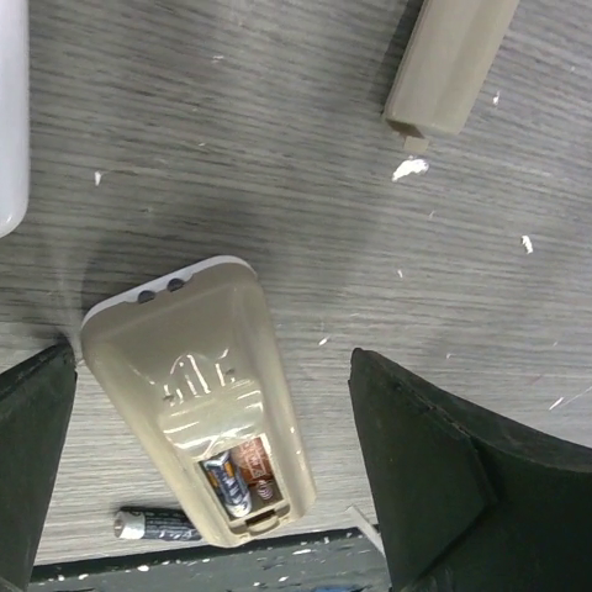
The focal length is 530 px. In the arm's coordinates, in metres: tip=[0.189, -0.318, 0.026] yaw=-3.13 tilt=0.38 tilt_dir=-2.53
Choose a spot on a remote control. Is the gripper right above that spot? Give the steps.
Remote control: at (202, 395)
Spot straight below the gripper: (208, 362)
Offset right in the image: about -0.005 m
Offset up in the image: about 0.000 m
Image right, in the arm's axes = (cos(yaw), sin(yaw)) = (cos(-3.13), sin(-3.13)) = (-1.000, -0.012)
Image up, in the arm's axes = (-sin(yaw), cos(yaw)) = (0.012, -1.000)
Move = offset right * image right + offset up * image up = -0.005 * (-1.000, -0.012) + 0.000 * (0.012, -1.000) = (0.005, 0.000) m
Target = tip + move = (0.189, -0.318) + (0.005, 0.000) = (0.194, -0.318) m
Distance to move = sqrt(0.005^2 + 0.000^2) = 0.005 m
Lined up (within 0.02 m)? 0.005 < 0.02, so yes
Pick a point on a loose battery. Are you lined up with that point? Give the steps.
Loose battery: at (156, 526)
Spot straight below the gripper: (208, 362)
Offset right in the image: about -0.019 m
Offset up in the image: about -0.093 m
Image right, in the arm's axes = (cos(yaw), sin(yaw)) = (cos(-3.13), sin(-3.13)) = (-1.000, -0.012)
Image up, in the arm's axes = (-sin(yaw), cos(yaw)) = (0.012, -1.000)
Move = offset right * image right + offset up * image up = -0.019 * (-1.000, -0.012) + (-0.093) * (0.012, -1.000) = (0.018, 0.093) m
Target = tip + move = (0.189, -0.318) + (0.018, 0.093) = (0.207, -0.225) m
Distance to move = sqrt(0.018^2 + 0.093^2) = 0.095 m
Lined up (within 0.02 m)? 0.095 >= 0.02, so no
